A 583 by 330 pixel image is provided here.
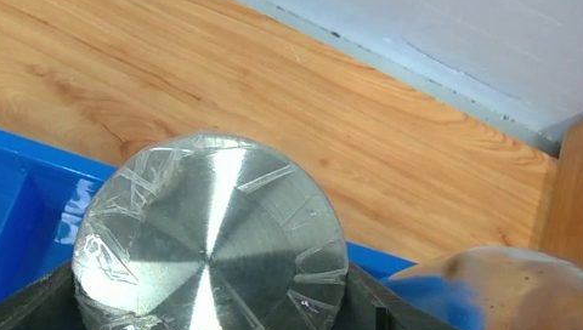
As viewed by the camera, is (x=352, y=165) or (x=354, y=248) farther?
(x=352, y=165)

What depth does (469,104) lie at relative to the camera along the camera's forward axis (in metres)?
0.457

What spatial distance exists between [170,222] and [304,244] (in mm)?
32

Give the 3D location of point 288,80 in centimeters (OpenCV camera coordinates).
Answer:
(-0.4, -6.4, 40.9)

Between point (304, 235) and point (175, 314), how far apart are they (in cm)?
3.5

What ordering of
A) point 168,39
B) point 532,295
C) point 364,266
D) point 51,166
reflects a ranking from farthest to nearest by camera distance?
point 168,39
point 364,266
point 51,166
point 532,295

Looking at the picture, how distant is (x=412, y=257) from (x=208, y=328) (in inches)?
11.41

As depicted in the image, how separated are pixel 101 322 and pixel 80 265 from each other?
0.014 metres

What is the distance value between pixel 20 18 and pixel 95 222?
1.023ft

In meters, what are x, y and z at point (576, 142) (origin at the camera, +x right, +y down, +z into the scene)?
(0.225, -0.017, 0.444)

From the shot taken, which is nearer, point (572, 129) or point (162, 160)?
point (162, 160)

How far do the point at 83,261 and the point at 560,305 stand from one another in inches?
4.82

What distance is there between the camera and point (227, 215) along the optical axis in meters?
0.119

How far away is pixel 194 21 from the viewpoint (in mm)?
406

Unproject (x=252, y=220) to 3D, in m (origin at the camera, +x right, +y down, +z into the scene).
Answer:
(-0.009, 0.013, 0.120)

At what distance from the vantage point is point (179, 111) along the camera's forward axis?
37.3 cm

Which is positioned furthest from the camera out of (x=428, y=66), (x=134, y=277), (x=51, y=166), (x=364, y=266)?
(x=428, y=66)

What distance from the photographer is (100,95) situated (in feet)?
1.181

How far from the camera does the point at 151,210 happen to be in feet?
0.388

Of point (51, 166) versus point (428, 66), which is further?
point (428, 66)

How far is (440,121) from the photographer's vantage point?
0.435 metres

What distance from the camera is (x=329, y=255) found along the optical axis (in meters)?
0.124

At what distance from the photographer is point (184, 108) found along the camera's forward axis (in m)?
0.374
